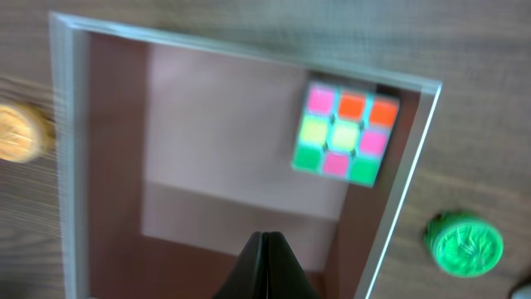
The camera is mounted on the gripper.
A gripper closing on the colour-tiled puzzle cube needs an opening of about 2.2 inches.
